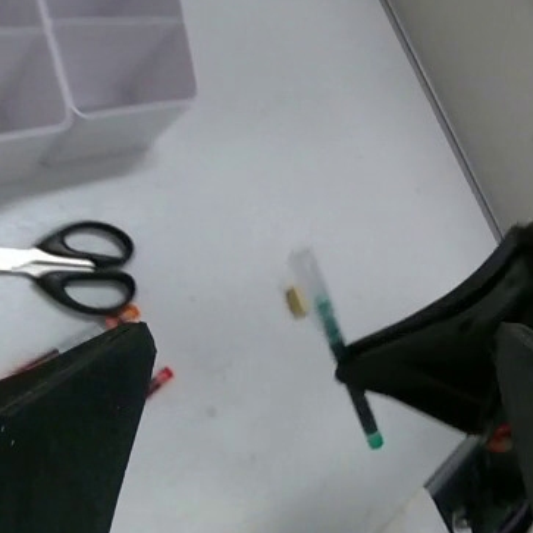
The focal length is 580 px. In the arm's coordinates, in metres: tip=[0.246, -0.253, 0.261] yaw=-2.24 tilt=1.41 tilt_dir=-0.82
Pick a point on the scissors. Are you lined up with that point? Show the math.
Scissors: pixel (52, 263)
Where the gripper would land if it went straight down: (36, 455)
Error right in the image ~ -0.016 m (measured in the arm's xy plane; from this camera angle, the point appears right of the landing spot)
Error up in the image ~ 0.114 m
Image right, in the arm's axes = (cos(yaw), sin(yaw)) = (cos(-2.24), sin(-2.24)) = (-0.620, -0.784)
Image up, in the arm's axes = (-sin(yaw), cos(yaw)) = (0.784, -0.620)
Move = error right * image right + error up * image up = -0.016 * (-0.620, -0.784) + 0.114 * (0.784, -0.620) = (0.099, -0.058) m
New position = tip + move = (0.246, -0.253) + (0.099, -0.058) = (0.345, -0.311) m
Distance to move = sqrt(0.099**2 + (-0.058)**2) = 0.115 m
Lined up (within 0.02 m)? 0.115 >= 0.02, so no
